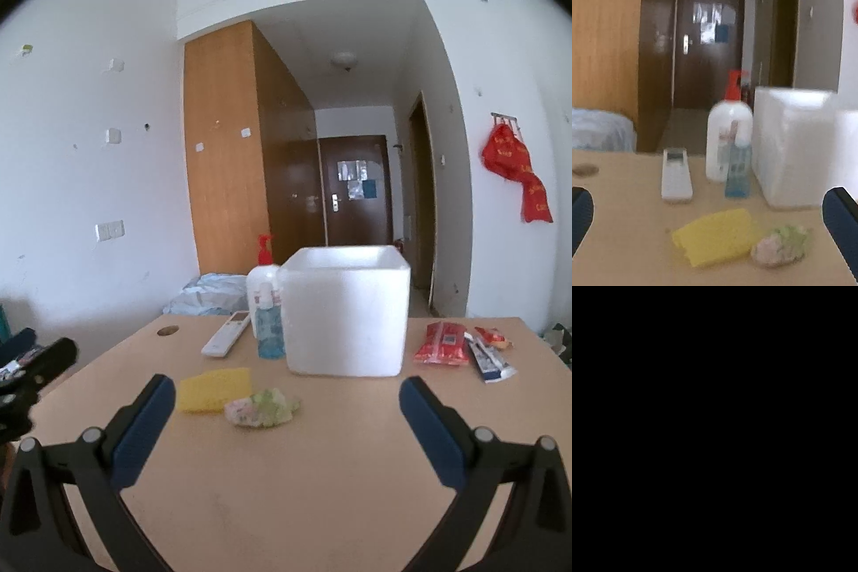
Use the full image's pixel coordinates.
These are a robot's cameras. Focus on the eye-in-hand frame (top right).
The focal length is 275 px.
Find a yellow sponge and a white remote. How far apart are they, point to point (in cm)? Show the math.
Yellow sponge: pixel (713, 236), depth ≈ 29.6 cm
White remote: pixel (676, 174), depth ≈ 46.7 cm
Gap across the image ≈ 6.9 cm
Depth gap = 46.7 - 29.6 = 17.1 cm
Distance = sqrt(gap across the image^2 + depth gap^2) = sqrt(6.9^2 + 17.1^2) = 18.4 cm
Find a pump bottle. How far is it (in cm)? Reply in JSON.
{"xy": [729, 131], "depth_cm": 45.4}
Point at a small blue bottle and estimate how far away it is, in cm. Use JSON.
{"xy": [738, 162], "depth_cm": 42.5}
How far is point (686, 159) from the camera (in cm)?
57.1
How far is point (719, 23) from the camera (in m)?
3.955
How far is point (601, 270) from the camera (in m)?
0.250
